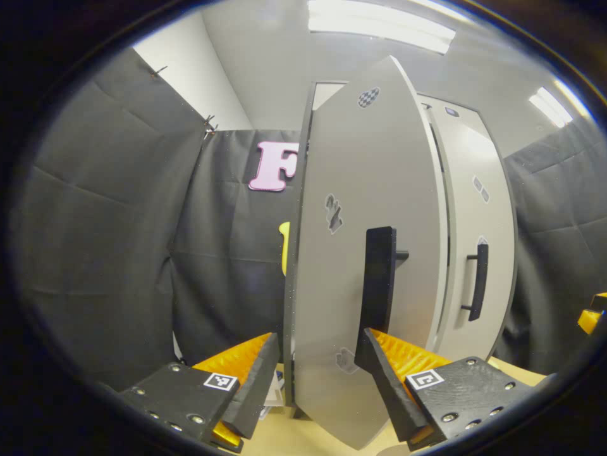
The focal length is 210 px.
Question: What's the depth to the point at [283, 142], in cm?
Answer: Around 108.3cm.

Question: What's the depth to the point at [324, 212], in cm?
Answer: Around 32.8cm.

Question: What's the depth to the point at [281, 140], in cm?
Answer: Around 108.7cm.

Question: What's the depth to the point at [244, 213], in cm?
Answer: Around 93.2cm.

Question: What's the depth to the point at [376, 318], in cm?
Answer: Around 14.9cm.

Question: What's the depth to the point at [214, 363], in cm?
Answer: Around 8.5cm.

